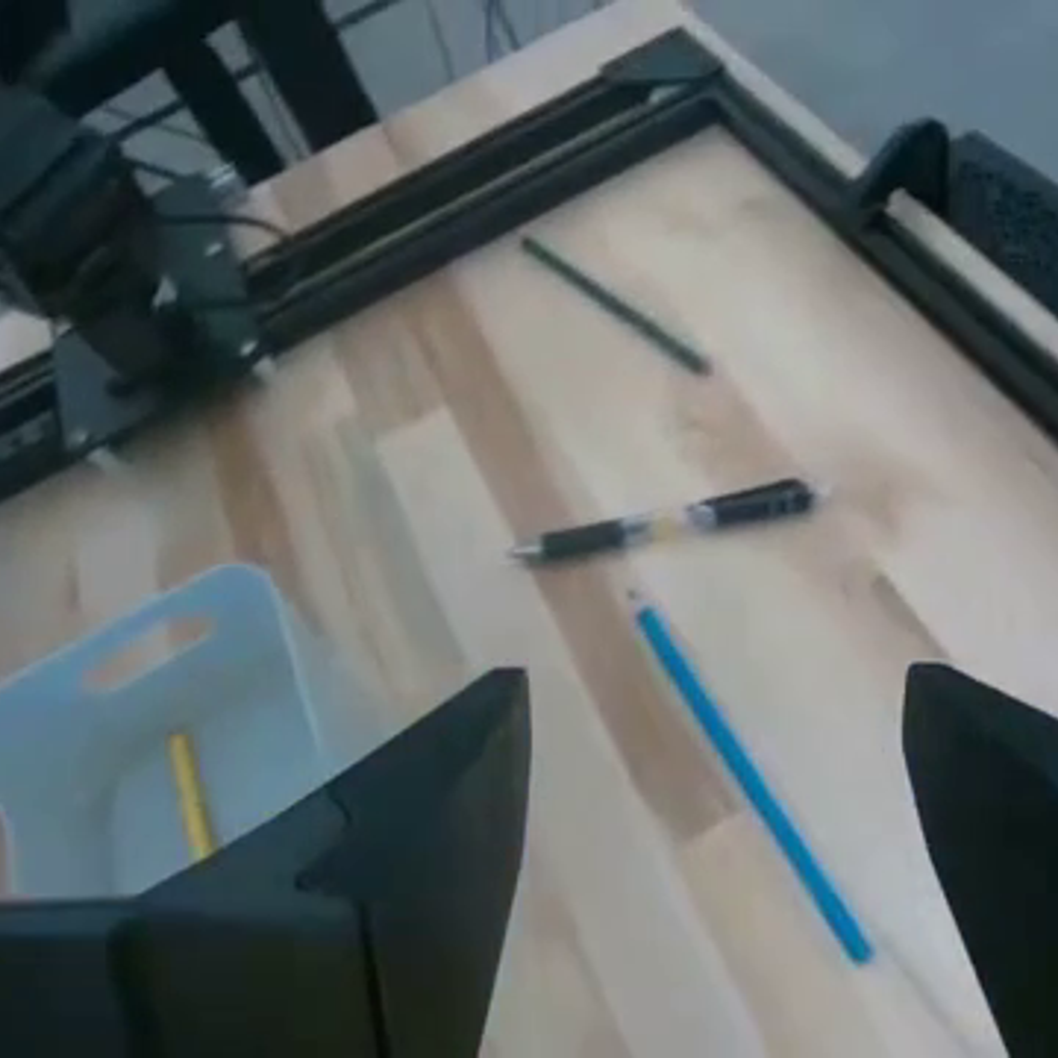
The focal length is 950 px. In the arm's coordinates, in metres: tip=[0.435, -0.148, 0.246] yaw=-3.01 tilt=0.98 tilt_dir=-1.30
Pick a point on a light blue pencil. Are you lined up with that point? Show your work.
Light blue pencil: at (747, 780)
Where the gripper would land, going straight down: (822, 1015)
Error right in the picture ≈ -0.019 m
Error up in the picture ≈ 0.081 m
Picture right, in the arm's axes = (cos(yaw), sin(yaw)) = (cos(-3.01), sin(-3.01)) = (-0.991, -0.131)
Picture up, in the arm's axes = (-sin(yaw), cos(yaw)) = (0.131, -0.991)
Move = error right × picture right + error up × picture up = -0.019 × (-0.991, -0.131) + 0.081 × (0.131, -0.991) = (0.029, -0.078) m
Goal = tip + move = (0.435, -0.148) + (0.029, -0.078) = (0.464, -0.226) m
Distance to move = √(0.029² + (-0.078)²) = 0.083 m
Lined up (within 0.02 m)? 0.083 ≥ 0.02, so no
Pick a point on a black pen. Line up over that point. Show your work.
Black pen: at (668, 521)
Where the gripper would land, going straight down: (822, 1015)
Error right in the picture ≈ -0.046 m
Error up in the picture ≈ 0.204 m
Picture right, in the arm's axes = (cos(yaw), sin(yaw)) = (cos(-3.01), sin(-3.01)) = (-0.991, -0.131)
Picture up, in the arm's axes = (-sin(yaw), cos(yaw)) = (0.131, -0.991)
Move = error right × picture right + error up × picture up = -0.046 × (-0.991, -0.131) + 0.204 × (0.131, -0.991) = (0.072, -0.196) m
Goal = tip + move = (0.435, -0.148) + (0.072, -0.196) = (0.507, -0.344) m
Distance to move = √(0.072² + (-0.196)²) = 0.209 m
Already lined up (within 0.02 m)? 0.209 ≥ 0.02, so no
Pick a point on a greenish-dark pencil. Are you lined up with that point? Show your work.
Greenish-dark pencil: at (615, 304)
Where the gripper would land, going straight down: (822, 1015)
Error right in the picture ≈ -0.069 m
Error up in the picture ≈ 0.346 m
Picture right, in the arm's axes = (cos(yaw), sin(yaw)) = (cos(-3.01), sin(-3.01)) = (-0.991, -0.131)
Picture up, in the arm's axes = (-sin(yaw), cos(yaw)) = (0.131, -0.991)
Move = error right × picture right + error up × picture up = -0.069 × (-0.991, -0.131) + 0.346 × (0.131, -0.991) = (0.114, -0.334) m
Goal = tip + move = (0.435, -0.148) + (0.114, -0.334) = (0.549, -0.482) m
Distance to move = √(0.114² + (-0.334)²) = 0.353 m
Lined up (within 0.02 m)? 0.353 ≥ 0.02, so no
